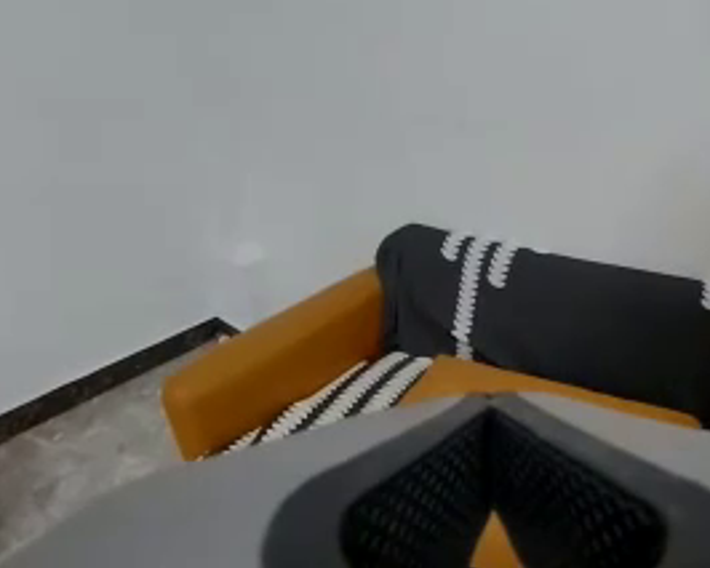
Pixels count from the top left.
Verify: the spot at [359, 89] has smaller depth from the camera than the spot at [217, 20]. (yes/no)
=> Yes.
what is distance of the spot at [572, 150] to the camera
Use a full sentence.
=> From the look of it, the spot at [572, 150] is 27.4 in from the camera.
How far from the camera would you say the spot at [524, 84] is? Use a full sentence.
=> The camera is separated from the spot at [524, 84] by 27.9 in.
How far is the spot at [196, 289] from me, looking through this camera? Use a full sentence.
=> The depth of the spot at [196, 289] is 58.6 in.
